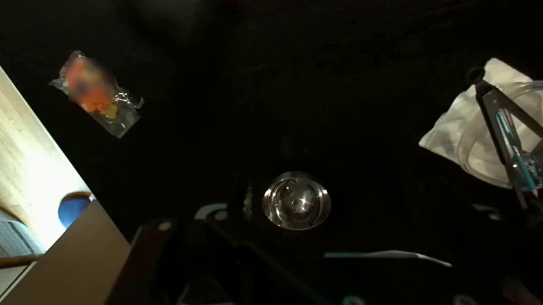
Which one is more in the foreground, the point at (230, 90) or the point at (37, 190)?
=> The point at (230, 90)
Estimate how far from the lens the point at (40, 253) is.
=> 2006 millimeters
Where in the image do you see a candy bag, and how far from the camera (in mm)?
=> (91, 90), 521 millimeters
